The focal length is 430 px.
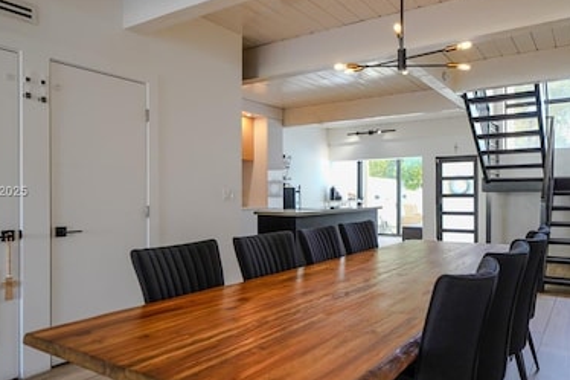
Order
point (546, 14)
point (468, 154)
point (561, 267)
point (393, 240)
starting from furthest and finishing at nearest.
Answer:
point (393, 240), point (468, 154), point (561, 267), point (546, 14)

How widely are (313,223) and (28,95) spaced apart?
3.45 meters

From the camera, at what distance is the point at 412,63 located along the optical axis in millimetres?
4173

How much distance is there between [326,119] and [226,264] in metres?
3.92

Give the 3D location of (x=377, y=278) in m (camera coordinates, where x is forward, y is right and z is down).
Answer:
(2.23, 0.50, 0.47)

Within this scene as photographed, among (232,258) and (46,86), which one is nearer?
(46,86)

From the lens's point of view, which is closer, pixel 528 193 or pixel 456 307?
pixel 456 307

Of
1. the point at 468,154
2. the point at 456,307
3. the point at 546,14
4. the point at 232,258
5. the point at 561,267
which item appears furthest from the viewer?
the point at 468,154

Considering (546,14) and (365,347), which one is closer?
(365,347)

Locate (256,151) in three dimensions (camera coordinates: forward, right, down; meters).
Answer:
(7.01, -0.43, -0.62)

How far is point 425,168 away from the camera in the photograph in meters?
8.53

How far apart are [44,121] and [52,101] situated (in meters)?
0.16

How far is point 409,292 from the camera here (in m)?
1.89

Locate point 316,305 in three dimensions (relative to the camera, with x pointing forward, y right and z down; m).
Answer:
(1.68, 0.13, 0.46)

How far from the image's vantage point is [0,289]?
282 cm

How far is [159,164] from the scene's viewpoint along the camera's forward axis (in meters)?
3.67

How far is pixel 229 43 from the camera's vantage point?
426 centimetres

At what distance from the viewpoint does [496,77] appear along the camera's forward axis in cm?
480

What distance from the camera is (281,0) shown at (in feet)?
11.6

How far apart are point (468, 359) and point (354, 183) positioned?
372 inches

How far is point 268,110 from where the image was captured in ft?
24.8

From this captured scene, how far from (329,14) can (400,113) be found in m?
3.21

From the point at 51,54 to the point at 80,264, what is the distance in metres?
1.47
